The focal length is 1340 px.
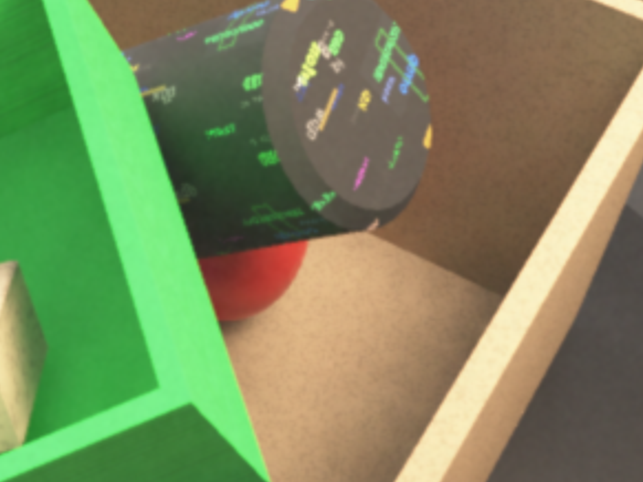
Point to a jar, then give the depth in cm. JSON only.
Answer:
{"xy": [286, 120], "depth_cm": 41.2}

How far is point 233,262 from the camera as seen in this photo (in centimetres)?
54.0

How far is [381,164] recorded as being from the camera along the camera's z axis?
441 mm

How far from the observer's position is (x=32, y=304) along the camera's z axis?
15.73 inches

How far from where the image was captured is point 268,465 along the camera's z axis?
0.543m

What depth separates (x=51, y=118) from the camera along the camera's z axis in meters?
0.446

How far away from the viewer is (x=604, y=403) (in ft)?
1.937
